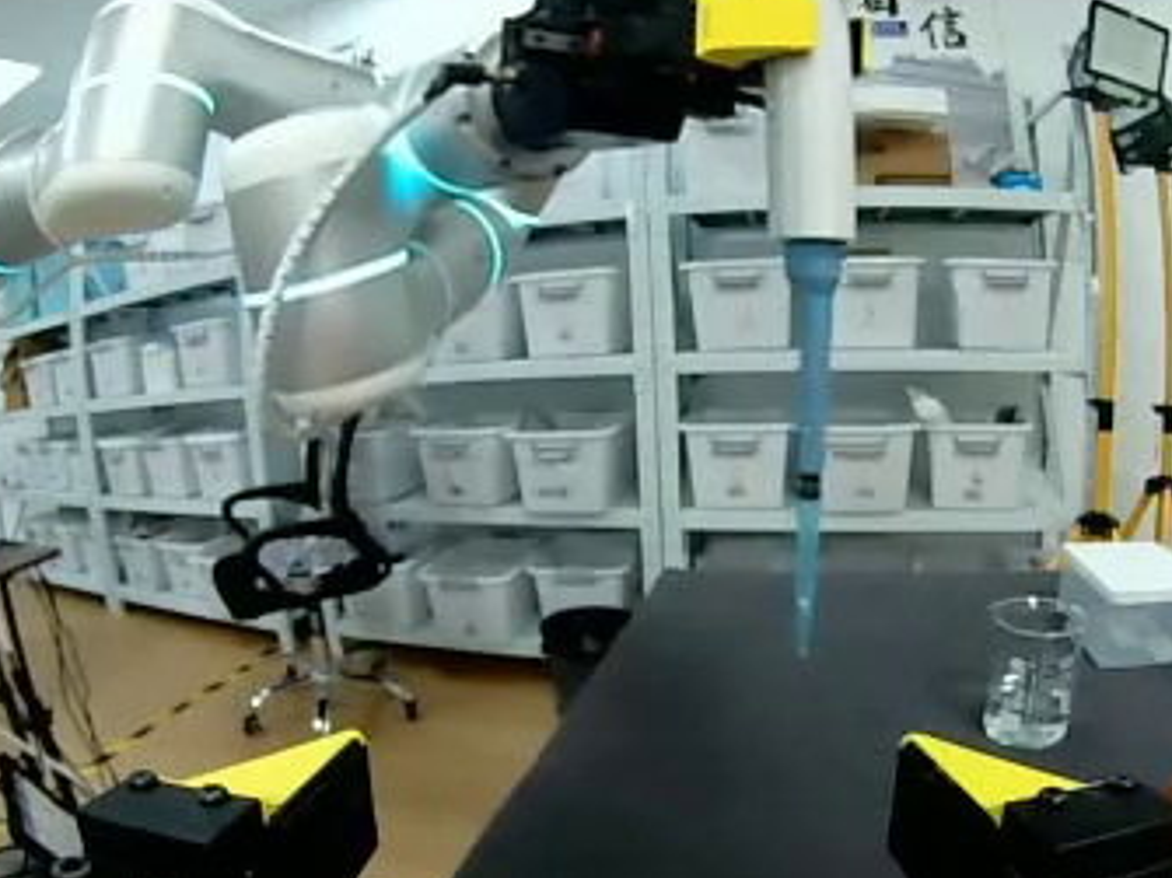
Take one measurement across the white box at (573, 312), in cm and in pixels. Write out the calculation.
Real size: about 28.2 cm
Edge pixels: (521, 316), (623, 310)
Size in the image = sqrt((623 - 521)^2 + (316 - 310)^2) = 102 px
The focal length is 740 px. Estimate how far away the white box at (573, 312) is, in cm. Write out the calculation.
Distance from the camera = focal length * real size / size in the image = 740 * 28.2 / 102 = 204.6 cm
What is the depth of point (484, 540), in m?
2.43
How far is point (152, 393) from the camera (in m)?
2.44
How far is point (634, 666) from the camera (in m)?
0.57
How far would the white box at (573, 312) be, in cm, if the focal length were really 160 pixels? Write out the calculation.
Distance from the camera = focal length * real size / size in the image = 160 * 28.2 / 102 = 44.2 cm
